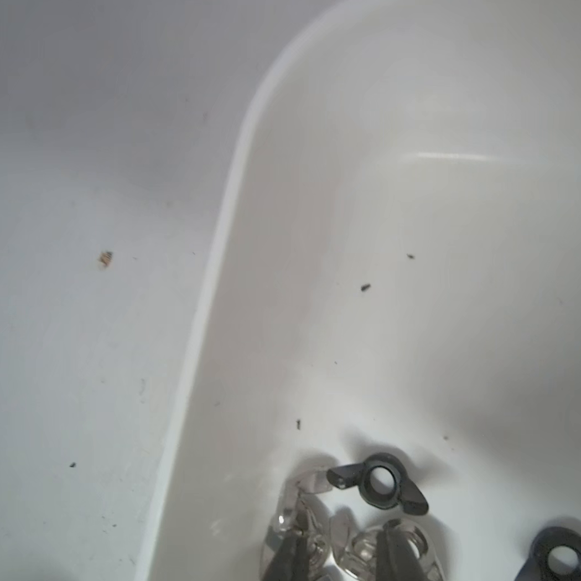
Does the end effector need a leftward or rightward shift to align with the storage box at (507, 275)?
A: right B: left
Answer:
A
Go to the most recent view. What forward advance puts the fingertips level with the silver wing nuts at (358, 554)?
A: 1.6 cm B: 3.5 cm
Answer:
B
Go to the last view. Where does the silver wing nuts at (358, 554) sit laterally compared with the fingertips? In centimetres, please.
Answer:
right by 1.8 cm
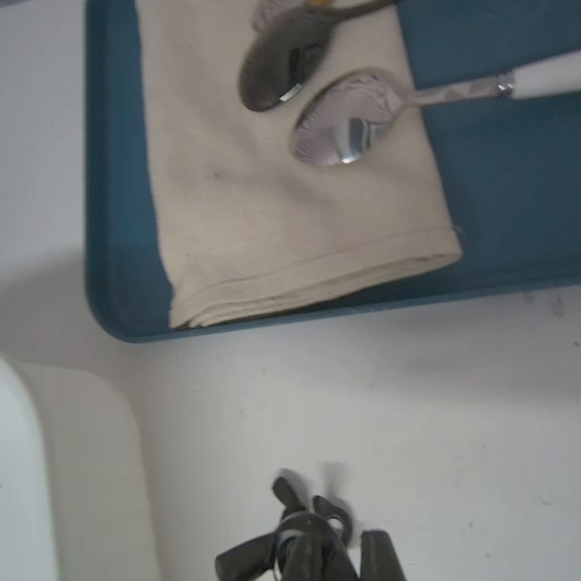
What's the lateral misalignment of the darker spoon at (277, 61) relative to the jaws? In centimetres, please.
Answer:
left by 1.7 cm
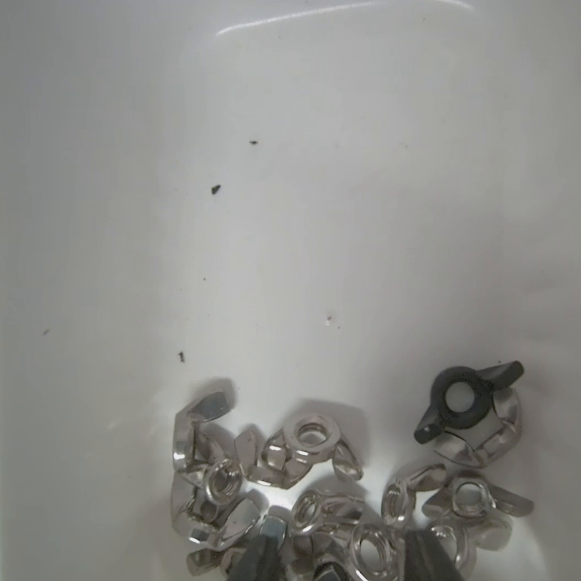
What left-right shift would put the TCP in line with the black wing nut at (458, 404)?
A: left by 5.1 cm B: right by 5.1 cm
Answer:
B
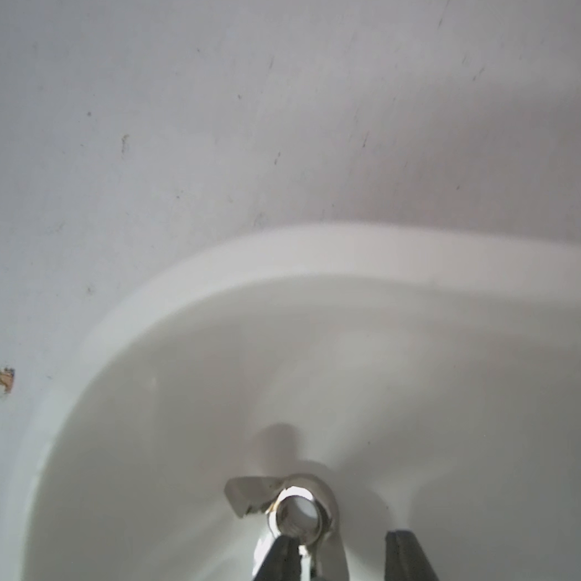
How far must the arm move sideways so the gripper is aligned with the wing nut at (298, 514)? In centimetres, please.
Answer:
left by 0.6 cm
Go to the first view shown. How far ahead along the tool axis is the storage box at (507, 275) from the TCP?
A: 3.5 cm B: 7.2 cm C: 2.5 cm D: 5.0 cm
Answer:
B
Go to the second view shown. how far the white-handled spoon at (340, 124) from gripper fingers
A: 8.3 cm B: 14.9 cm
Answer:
B
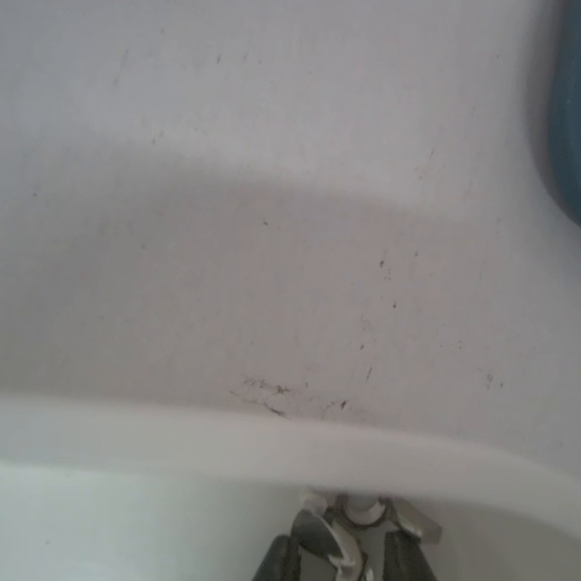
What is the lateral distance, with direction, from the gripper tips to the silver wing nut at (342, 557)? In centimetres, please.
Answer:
right by 0.4 cm
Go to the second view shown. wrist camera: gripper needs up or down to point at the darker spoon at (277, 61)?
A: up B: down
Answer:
A
